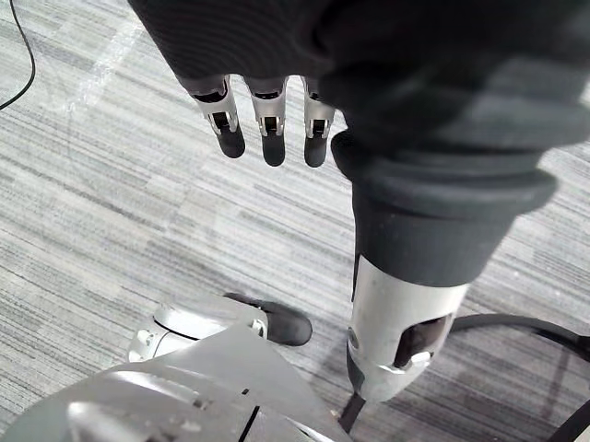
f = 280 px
Q: Nearer to camera: the point at 496,407, or the point at 82,15?
A: point at 496,407
Q: Give the depth of the point at 117,224 relative to the camera. I need it in millimetres.
A: 567
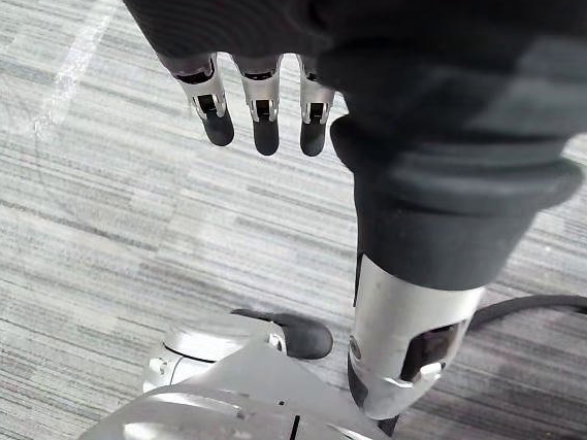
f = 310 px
Q: Nearer to camera: the point at 315,370, or the point at 376,146?
A: point at 376,146
Q: Give the depth of the point at 52,199 relative to the camera. I need it in millimetres.
A: 600
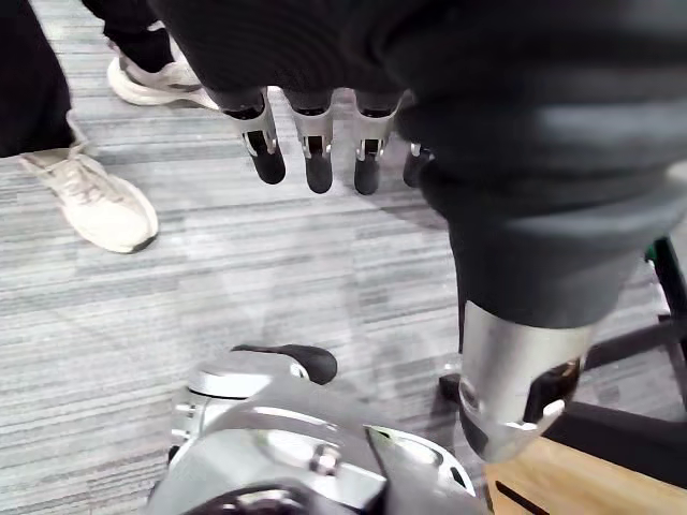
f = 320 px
Q: Nearer to camera: the point at 536,281, or the point at 237,221?
A: point at 536,281
Q: Give the depth of the point at 239,238 relative to the camera. I need it in millimetres.
A: 607
